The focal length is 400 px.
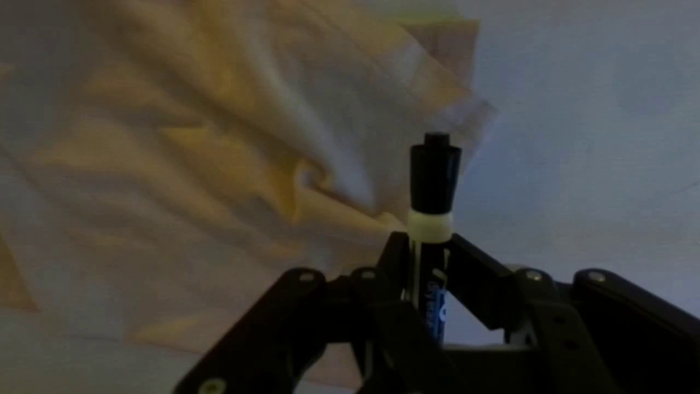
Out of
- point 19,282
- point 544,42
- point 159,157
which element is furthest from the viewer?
point 19,282

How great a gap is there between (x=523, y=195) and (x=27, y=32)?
11.02 inches

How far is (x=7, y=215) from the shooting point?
0.249 m

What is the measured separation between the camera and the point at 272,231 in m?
0.243

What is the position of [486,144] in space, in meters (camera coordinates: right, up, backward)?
(0.074, 0.030, -0.222)

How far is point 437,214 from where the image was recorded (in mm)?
148

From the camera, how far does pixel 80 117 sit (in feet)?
0.739

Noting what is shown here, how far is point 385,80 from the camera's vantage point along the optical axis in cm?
20.9

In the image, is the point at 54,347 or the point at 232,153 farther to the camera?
the point at 54,347

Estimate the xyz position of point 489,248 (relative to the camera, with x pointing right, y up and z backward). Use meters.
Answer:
(0.082, -0.030, -0.243)

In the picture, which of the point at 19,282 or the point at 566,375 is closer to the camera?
the point at 566,375

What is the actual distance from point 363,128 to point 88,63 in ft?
0.494

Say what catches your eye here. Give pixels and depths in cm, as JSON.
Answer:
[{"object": "marker", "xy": [435, 180], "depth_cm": 14.4}]

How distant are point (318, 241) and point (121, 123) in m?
0.130

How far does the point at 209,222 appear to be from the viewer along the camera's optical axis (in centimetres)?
24.5

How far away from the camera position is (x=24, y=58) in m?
0.213

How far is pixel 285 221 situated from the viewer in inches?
9.41

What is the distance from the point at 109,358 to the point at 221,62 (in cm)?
22.7
